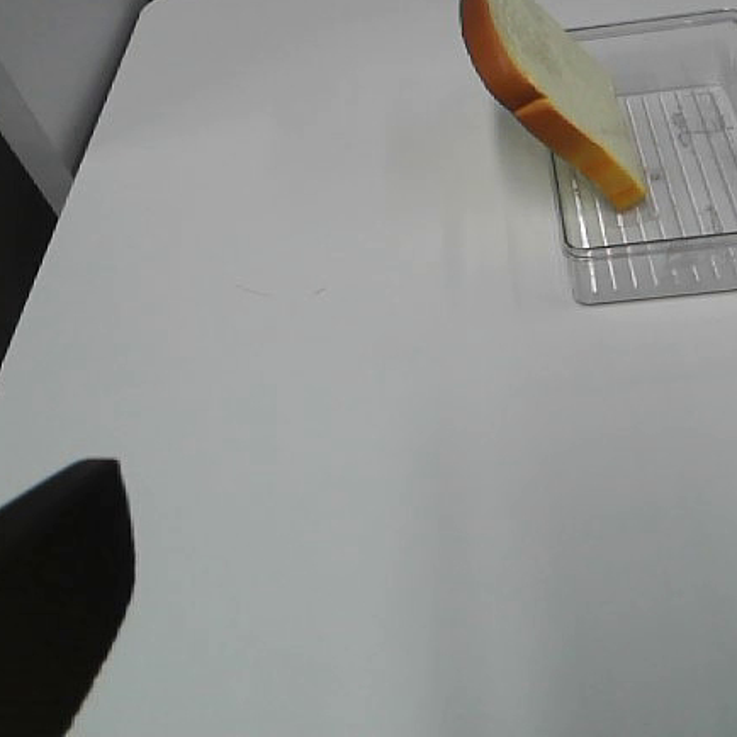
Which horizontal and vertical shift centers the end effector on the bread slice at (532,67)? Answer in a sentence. The offset is 4.0 centimetres to the right and 2.8 centimetres up.
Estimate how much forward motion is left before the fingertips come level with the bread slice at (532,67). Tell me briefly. Around 34.3 centimetres forward.
